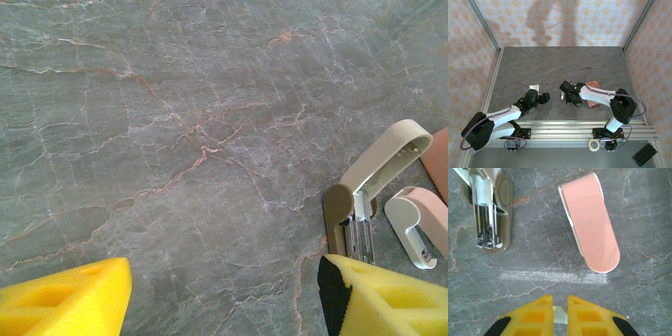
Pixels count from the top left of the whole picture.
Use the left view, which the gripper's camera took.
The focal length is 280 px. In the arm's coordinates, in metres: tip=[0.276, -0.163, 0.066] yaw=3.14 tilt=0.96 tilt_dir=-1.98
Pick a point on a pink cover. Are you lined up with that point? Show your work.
Pink cover: at (435, 216)
Where the gripper would land if lowered straight down: (172, 275)
Gap right in the picture ≈ 0.187 m
Gap up in the picture ≈ 0.040 m
Picture right, in the arm's axes = (cos(yaw), sin(yaw)) = (cos(3.14), sin(3.14)) = (-1.000, 0.002)
Picture up, in the arm's axes = (-sin(yaw), cos(yaw)) = (-0.002, -1.000)
Move = gap right × picture right + gap up × picture up = 0.187 × (-1.000, 0.002) + 0.040 × (-0.002, -1.000) = (-0.187, -0.040) m
Goal = tip + move = (0.276, -0.163) + (-0.187, -0.040) = (0.089, -0.203) m
Distance to move = √((-0.187)² + (-0.040)²) = 0.191 m
Lined up (within 0.02 m)? 0.191 ≥ 0.02, so no
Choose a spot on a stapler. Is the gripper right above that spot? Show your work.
Stapler: at (382, 164)
Where the gripper would land if lowered straight down: (172, 275)
Gap right in the picture ≈ 0.112 m
Gap up in the picture ≈ 0.062 m
Picture right, in the arm's axes = (cos(yaw), sin(yaw)) = (cos(3.14), sin(3.14)) = (-1.000, 0.002)
Picture up, in the arm's axes = (-sin(yaw), cos(yaw)) = (-0.002, -1.000)
Move = gap right × picture right + gap up × picture up = 0.112 × (-1.000, 0.002) + 0.062 × (-0.002, -1.000) = (-0.112, -0.062) m
Goal = tip + move = (0.276, -0.163) + (-0.112, -0.062) = (0.164, -0.225) m
Distance to move = √((-0.112)² + (-0.062)²) = 0.128 m
Lined up (within 0.02 m)? 0.128 ≥ 0.02, so no
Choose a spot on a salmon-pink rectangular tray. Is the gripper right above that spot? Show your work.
Salmon-pink rectangular tray: at (440, 157)
Where the gripper would land if lowered straight down: (172, 275)
Gap right in the picture ≈ 0.256 m
Gap up in the picture ≈ 0.107 m
Picture right, in the arm's axes = (cos(yaw), sin(yaw)) = (cos(3.14), sin(3.14)) = (-1.000, 0.002)
Picture up, in the arm's axes = (-sin(yaw), cos(yaw)) = (-0.002, -1.000)
Move = gap right × picture right + gap up × picture up = 0.256 × (-1.000, 0.002) + 0.107 × (-0.002, -1.000) = (-0.256, -0.106) m
Goal = tip + move = (0.276, -0.163) + (-0.256, -0.106) = (0.020, -0.269) m
Distance to move = √((-0.256)² + (-0.106)²) = 0.277 m
Lined up (within 0.02 m)? 0.277 ≥ 0.02, so no
